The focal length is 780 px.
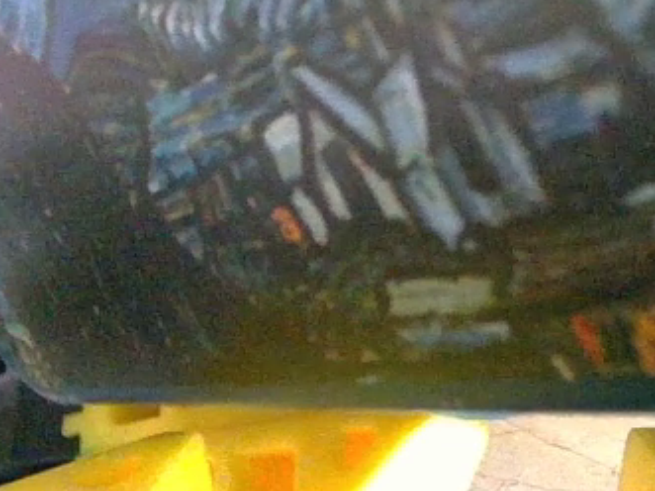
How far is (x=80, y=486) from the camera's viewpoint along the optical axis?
0.265 ft

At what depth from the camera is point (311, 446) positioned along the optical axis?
117mm

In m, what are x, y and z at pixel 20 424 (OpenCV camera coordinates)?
(-0.053, 0.031, 0.143)

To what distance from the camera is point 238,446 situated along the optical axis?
0.401 ft

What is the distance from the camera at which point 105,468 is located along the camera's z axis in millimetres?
85

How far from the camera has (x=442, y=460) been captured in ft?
0.38

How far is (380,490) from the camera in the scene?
0.368 ft

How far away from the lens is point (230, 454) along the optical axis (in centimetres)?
12.2

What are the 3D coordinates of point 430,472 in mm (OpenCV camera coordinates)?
(15, 33, 116)

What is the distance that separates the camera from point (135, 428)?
0.428ft

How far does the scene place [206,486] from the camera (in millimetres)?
96
